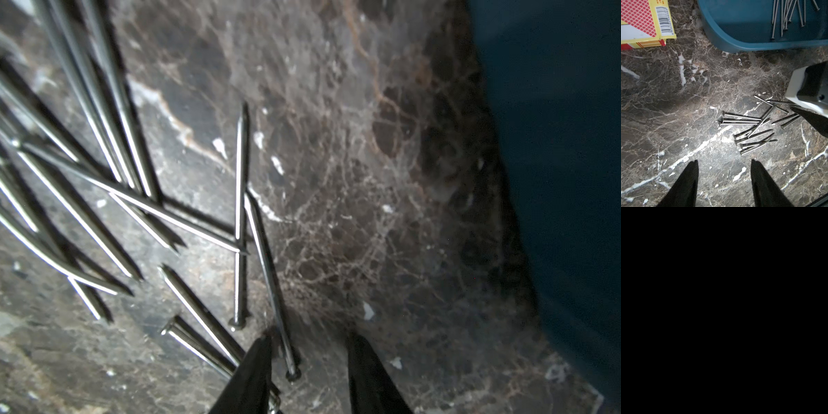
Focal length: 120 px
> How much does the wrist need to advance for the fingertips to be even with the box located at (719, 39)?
0.064 meters from the fingertips.
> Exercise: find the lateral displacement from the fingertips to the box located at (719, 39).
Estimate: 0.005 meters to the left.
